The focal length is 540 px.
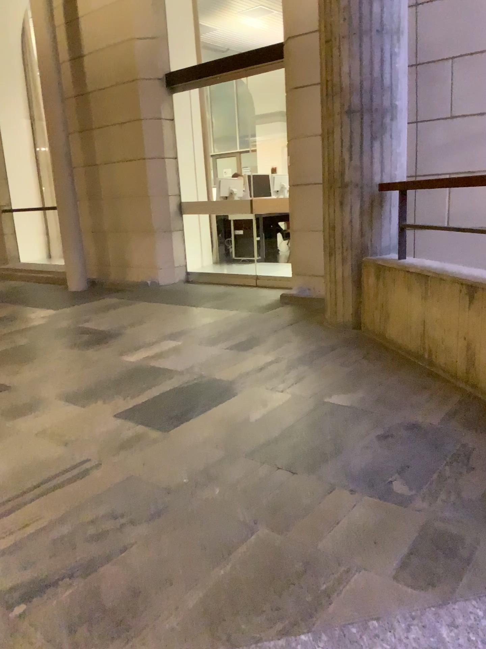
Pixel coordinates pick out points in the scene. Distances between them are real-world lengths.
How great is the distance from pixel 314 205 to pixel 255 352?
1802 millimetres

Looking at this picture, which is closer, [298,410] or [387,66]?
[298,410]

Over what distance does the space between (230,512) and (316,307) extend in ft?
9.52

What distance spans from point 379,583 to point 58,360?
250 cm

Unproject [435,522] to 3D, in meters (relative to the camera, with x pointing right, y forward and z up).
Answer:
(0.54, 1.50, -0.57)

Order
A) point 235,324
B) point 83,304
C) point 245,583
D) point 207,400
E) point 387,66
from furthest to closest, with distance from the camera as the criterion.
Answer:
point 83,304
point 235,324
point 387,66
point 207,400
point 245,583

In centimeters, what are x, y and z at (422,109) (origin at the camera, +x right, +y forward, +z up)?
(132, 394, 152)

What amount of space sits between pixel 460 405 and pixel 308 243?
2595mm

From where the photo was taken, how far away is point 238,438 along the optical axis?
209 cm

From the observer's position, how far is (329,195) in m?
3.52

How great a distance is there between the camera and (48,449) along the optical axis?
209cm

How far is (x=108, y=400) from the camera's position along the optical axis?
2.57 m

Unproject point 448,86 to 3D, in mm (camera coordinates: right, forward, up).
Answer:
(1446, 3783, 1620)

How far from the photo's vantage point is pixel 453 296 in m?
2.53

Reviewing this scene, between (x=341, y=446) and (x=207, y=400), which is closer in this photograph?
(x=341, y=446)

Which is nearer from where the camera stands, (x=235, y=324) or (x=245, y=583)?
(x=245, y=583)

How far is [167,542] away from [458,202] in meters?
3.12

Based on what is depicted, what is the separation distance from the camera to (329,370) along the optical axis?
9.25 ft

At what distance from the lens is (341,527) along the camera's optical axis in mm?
1498

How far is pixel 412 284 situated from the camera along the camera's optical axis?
2.86m

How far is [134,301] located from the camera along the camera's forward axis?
492cm

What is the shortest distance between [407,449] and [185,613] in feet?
3.36

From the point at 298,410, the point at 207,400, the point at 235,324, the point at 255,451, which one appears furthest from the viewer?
the point at 235,324
